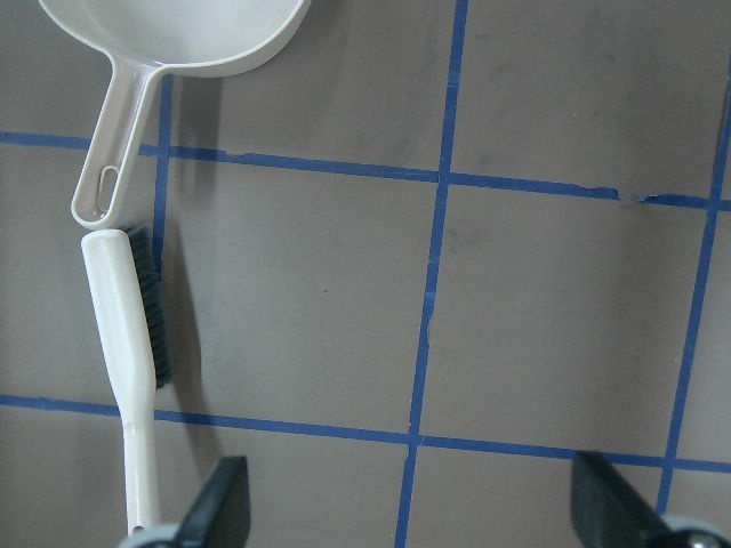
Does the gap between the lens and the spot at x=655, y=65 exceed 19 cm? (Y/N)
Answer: Y
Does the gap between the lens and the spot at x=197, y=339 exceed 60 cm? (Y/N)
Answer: N
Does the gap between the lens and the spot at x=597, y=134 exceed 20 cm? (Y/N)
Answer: Y
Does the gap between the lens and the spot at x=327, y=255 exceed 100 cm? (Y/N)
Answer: N
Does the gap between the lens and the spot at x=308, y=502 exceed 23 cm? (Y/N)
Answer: Y
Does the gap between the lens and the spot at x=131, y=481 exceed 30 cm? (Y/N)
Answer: Y
